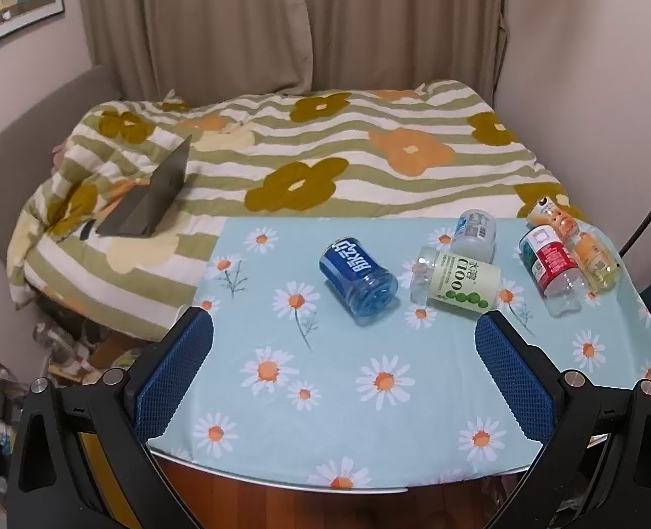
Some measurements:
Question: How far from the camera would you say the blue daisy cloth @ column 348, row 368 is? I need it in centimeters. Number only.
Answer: 34.6

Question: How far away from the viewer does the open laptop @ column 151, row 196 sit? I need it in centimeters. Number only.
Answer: 70.7

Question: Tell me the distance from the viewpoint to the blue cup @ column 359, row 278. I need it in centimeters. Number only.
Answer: 35.4

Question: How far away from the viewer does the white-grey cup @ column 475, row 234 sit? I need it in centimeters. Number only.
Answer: 38.2

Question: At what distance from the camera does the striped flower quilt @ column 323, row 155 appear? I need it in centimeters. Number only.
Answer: 92.9

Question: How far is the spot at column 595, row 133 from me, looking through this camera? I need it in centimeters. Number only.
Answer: 65.1

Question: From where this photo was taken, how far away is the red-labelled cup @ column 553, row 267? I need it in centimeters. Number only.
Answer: 34.1

